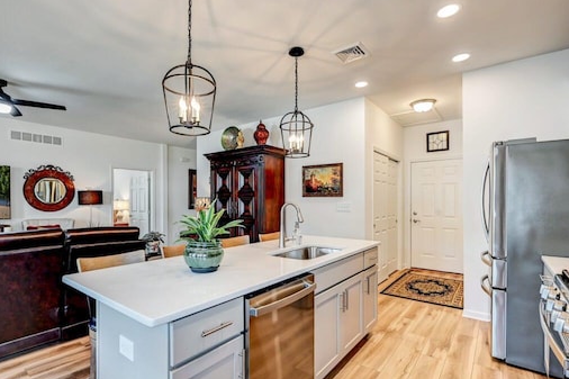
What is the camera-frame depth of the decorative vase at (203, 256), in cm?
173.8
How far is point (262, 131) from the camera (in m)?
4.758
